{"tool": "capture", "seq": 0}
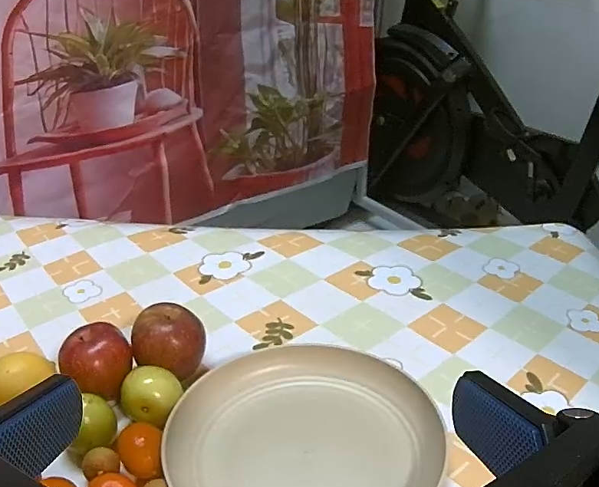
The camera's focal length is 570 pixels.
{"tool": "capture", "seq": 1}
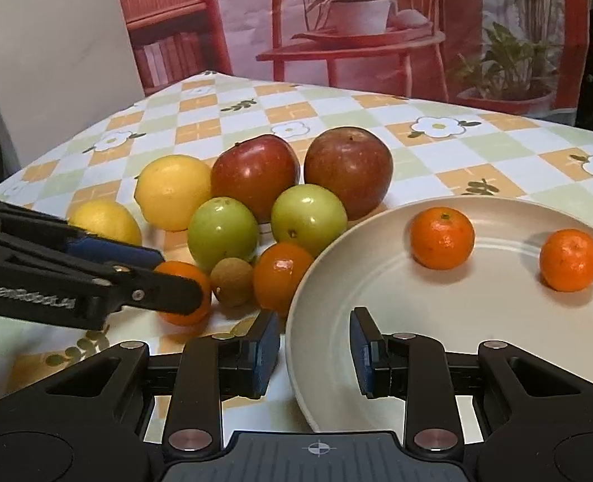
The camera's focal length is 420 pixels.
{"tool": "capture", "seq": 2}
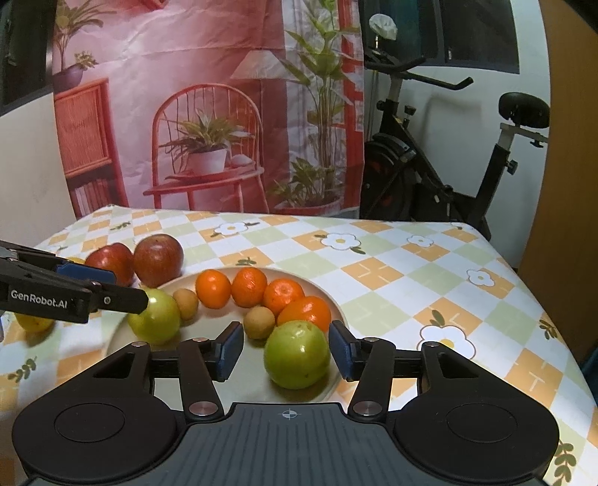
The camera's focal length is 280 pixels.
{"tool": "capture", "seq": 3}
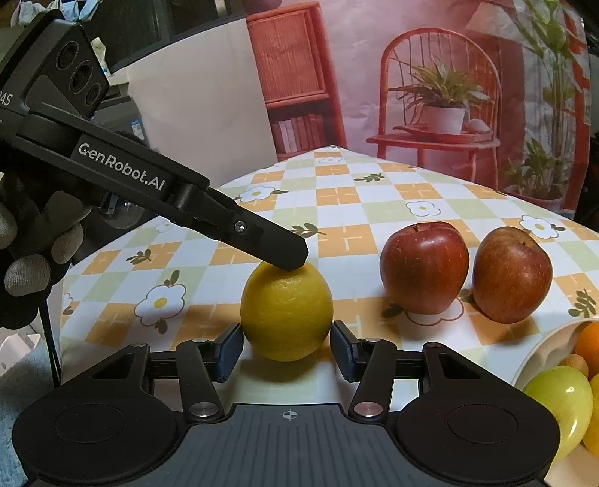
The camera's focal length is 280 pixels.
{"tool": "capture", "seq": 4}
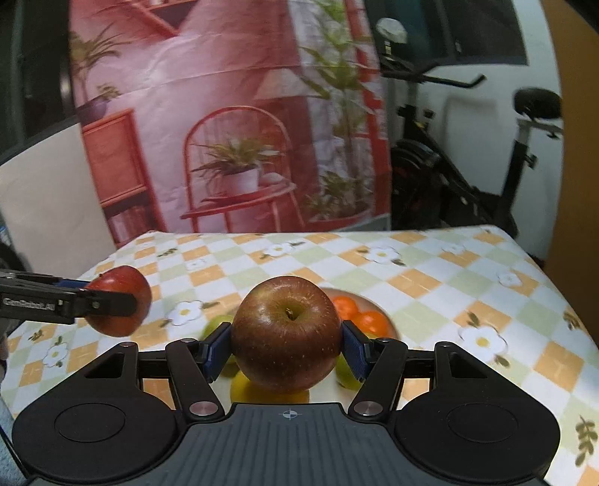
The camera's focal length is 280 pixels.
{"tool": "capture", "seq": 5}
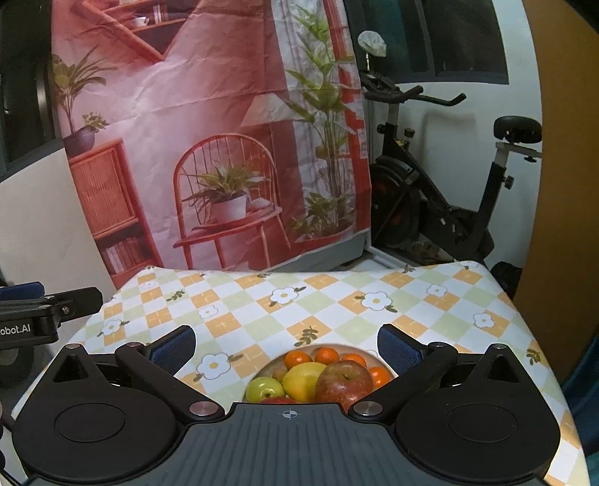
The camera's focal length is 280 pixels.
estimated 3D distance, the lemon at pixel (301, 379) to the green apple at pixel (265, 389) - 44 mm
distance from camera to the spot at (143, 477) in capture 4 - 33 mm
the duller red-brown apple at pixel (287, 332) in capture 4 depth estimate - 118 mm
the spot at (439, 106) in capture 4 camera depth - 1162 mm
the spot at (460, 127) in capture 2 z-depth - 1030 mm
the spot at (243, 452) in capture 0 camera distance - 395 mm
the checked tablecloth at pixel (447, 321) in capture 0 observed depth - 530 mm
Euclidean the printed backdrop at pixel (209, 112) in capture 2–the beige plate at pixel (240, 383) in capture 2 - 925 mm
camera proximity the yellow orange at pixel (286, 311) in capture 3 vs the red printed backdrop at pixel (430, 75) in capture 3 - the yellow orange
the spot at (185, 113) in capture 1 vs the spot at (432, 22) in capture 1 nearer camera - the spot at (185, 113) in capture 1
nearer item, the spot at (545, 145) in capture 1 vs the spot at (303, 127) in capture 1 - the spot at (545, 145) in capture 1
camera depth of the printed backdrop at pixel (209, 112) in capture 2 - 846 mm
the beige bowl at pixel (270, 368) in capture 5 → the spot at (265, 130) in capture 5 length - 900 mm
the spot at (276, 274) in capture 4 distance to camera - 416 mm
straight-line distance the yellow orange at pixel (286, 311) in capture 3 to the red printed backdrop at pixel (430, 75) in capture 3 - 821 mm
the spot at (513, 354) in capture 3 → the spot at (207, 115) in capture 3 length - 1226 mm
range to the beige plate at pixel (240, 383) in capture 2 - 188 mm
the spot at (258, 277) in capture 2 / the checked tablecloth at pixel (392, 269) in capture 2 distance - 167 mm
